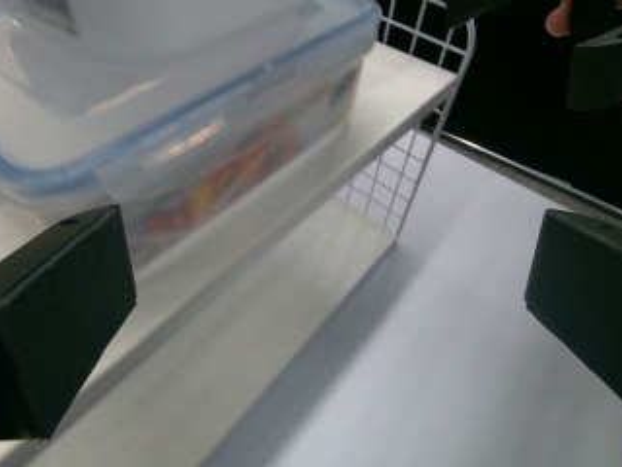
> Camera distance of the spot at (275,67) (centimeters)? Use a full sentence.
The depth of the spot at (275,67) is 16.8 cm.
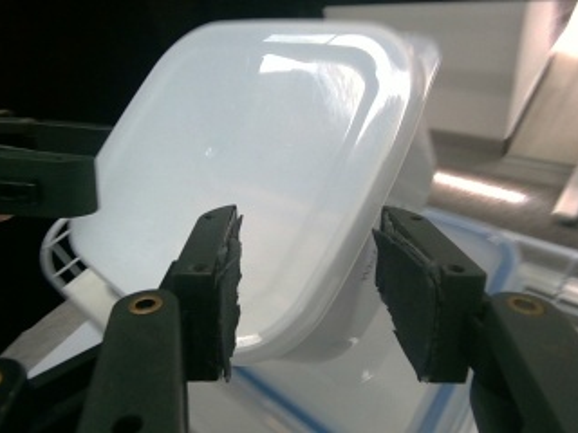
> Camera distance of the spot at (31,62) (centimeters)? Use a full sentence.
The depth of the spot at (31,62) is 97.5 cm.
